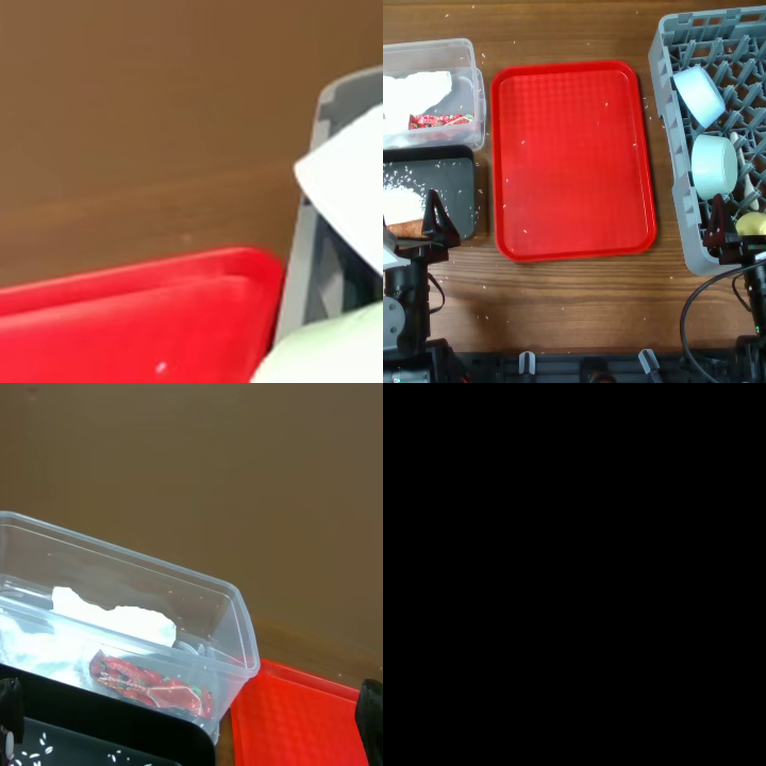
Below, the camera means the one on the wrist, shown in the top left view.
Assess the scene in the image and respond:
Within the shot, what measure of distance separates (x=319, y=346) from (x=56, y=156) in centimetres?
53.6

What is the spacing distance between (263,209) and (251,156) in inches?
3.34

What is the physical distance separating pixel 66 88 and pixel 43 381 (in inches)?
10.70

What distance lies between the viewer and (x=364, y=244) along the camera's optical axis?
0.286 meters

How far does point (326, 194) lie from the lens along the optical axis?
29.8 centimetres

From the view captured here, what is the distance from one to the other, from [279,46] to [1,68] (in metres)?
0.225

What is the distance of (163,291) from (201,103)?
0.184 metres

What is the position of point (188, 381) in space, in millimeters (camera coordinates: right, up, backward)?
(1, -98, -433)

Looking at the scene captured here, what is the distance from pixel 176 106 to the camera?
66.0 centimetres

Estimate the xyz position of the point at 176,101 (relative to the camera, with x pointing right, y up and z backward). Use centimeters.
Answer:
(-0.9, 7.1, -65.8)

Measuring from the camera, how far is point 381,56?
0.590m

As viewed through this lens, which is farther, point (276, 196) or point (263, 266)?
point (276, 196)

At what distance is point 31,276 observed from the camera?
24.31 inches

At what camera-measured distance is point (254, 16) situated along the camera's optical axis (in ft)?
1.985

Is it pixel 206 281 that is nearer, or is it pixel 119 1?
pixel 206 281

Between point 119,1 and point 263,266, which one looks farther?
point 119,1

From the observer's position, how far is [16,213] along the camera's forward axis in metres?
0.740

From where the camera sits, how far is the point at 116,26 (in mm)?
642

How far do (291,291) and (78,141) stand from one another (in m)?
0.435

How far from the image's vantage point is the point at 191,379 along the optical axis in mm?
434

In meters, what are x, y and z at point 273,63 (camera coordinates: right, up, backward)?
(0.063, 0.097, -0.618)
